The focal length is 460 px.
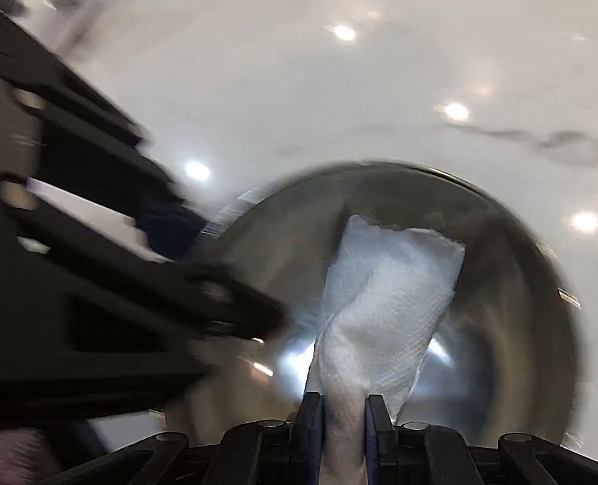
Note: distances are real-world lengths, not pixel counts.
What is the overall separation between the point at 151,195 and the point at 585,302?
7.25 inches

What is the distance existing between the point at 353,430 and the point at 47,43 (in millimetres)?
365

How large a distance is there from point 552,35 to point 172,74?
0.777 feet

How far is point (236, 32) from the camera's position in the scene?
0.910 feet

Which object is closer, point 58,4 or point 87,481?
point 87,481

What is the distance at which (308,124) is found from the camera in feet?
0.783

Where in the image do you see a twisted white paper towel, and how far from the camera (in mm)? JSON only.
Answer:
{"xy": [383, 299], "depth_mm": 140}

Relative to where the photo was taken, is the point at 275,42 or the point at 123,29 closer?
the point at 275,42

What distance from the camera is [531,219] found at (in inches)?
7.83

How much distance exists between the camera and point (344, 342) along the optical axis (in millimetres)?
137

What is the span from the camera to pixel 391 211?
149 millimetres

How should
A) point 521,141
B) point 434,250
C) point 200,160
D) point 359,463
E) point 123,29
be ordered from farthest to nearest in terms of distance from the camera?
point 123,29
point 200,160
point 521,141
point 434,250
point 359,463

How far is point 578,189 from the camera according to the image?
0.656ft

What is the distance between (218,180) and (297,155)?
42 mm

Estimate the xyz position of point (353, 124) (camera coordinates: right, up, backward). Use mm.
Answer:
(27, 61, -234)

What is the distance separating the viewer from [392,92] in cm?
23.8

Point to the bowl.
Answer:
(526,311)

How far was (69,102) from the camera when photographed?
0.126 m

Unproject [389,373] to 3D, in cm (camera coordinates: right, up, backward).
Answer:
(2.7, -4.0, -13.6)
